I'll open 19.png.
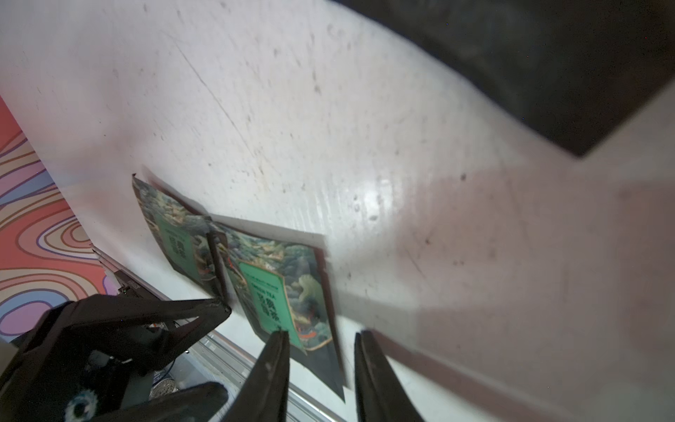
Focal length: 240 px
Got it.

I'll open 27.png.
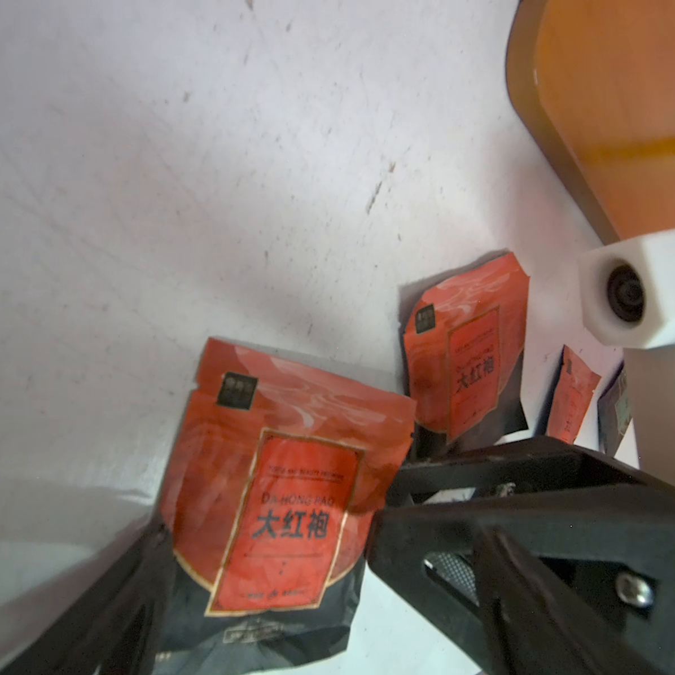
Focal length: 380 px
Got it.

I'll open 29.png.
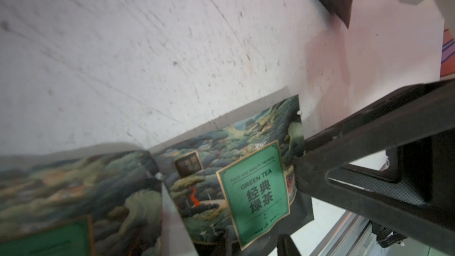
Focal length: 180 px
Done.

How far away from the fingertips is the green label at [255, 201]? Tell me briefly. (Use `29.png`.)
Roughly 2 centimetres.
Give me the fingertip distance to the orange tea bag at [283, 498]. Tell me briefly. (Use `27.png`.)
About 2 centimetres straight-line.
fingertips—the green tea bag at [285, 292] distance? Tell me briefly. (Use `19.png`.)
The fingertips are 3 centimetres from the green tea bag at [285, 292].
